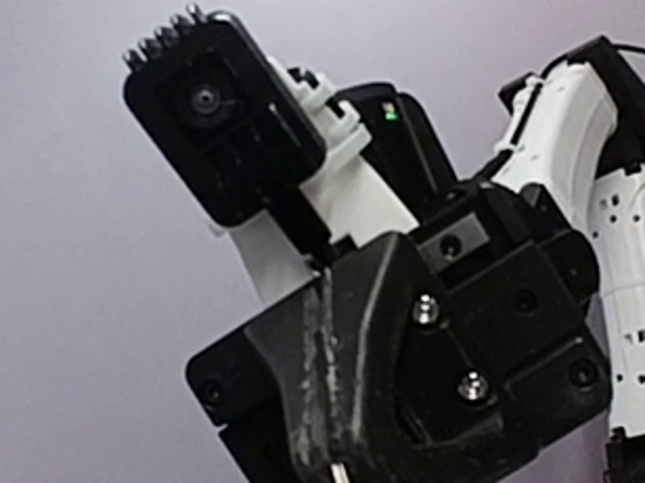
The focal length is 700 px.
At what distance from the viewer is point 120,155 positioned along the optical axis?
0.649 metres

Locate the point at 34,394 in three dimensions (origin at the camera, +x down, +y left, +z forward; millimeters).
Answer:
(161, 311, 704)

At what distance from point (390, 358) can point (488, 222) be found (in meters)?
0.069

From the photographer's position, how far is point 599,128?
0.434 m

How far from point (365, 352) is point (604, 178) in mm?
405

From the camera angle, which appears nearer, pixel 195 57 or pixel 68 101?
pixel 195 57

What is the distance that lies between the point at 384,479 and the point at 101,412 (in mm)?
658

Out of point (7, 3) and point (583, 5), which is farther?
point (7, 3)

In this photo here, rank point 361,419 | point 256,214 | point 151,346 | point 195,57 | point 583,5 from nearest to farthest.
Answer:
point 361,419 < point 195,57 < point 256,214 < point 583,5 < point 151,346

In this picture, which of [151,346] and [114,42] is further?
[151,346]

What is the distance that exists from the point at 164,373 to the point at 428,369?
1.846ft

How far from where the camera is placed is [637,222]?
1.482 feet

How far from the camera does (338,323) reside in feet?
0.457

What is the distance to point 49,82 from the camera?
64.7cm

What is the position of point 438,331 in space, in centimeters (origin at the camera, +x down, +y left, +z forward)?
(2.0, -2.6, 15.7)

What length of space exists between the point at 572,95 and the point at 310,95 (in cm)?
28.9

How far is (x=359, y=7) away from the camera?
600 millimetres

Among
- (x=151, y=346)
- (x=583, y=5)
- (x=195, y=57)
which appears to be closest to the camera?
(x=195, y=57)

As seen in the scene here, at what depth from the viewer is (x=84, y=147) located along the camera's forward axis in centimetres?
65.3

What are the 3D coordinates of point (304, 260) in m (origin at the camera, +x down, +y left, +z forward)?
(0.005, 0.005, 0.194)

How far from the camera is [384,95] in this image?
266mm

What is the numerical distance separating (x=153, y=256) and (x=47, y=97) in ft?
0.625

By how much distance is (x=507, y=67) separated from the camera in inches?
23.36
